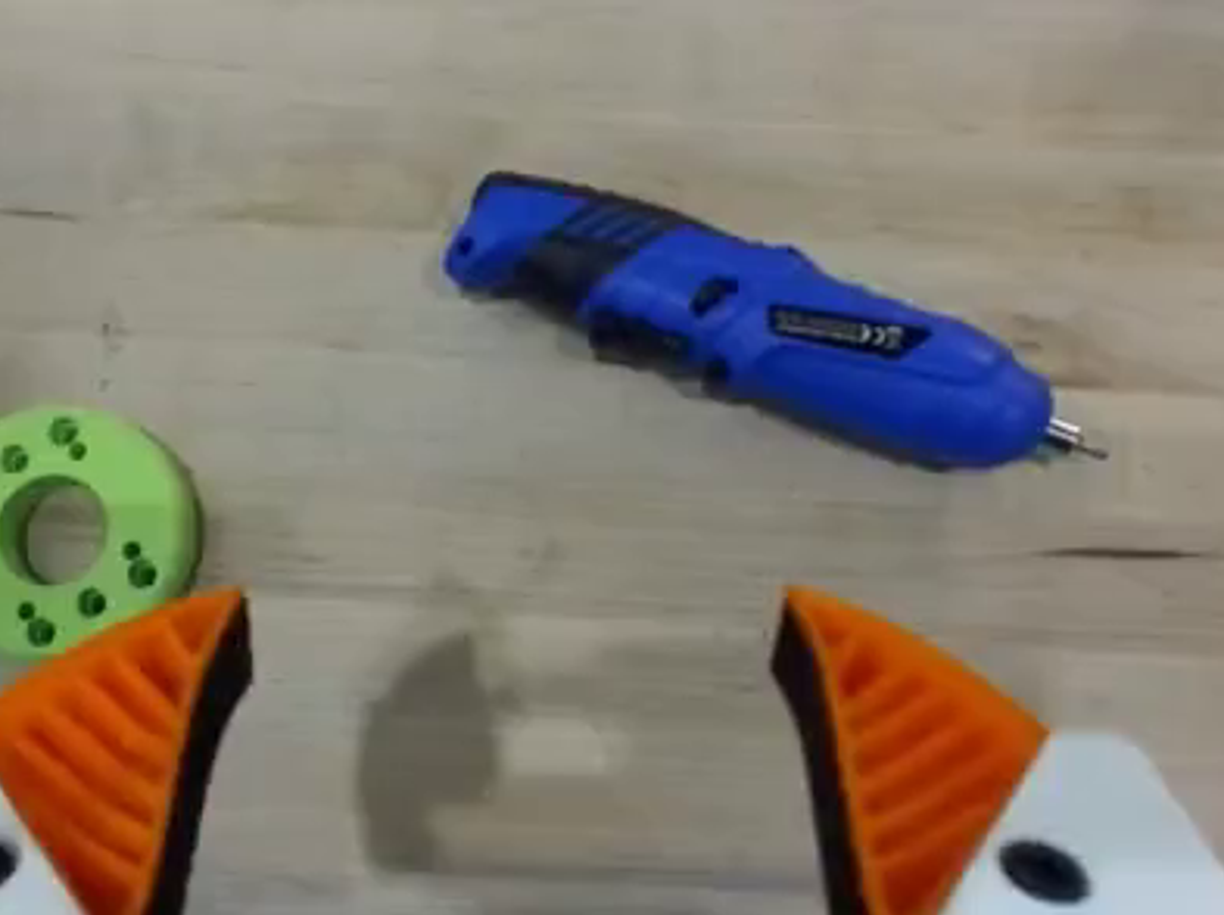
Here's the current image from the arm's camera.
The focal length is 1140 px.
is the blue screwdriver thinner than 3 cm across Answer: No.
longest dimension the blue screwdriver
(Unit: centimeters) Answer: It's about 22.9 cm long.
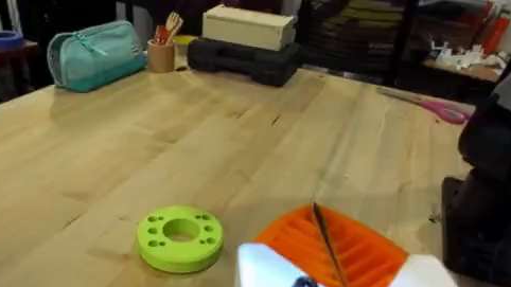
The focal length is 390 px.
is the teal pouch thinner than 9 cm across Answer: No.
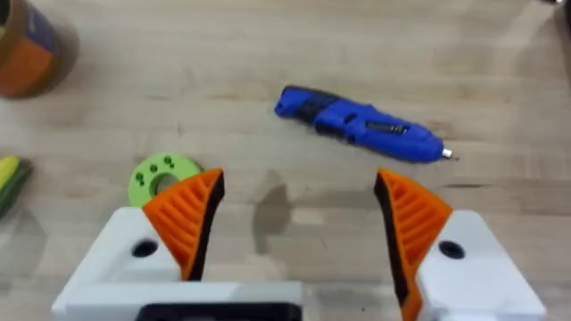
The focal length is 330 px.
is the screwdriver thinner than 3 cm across Answer: No.
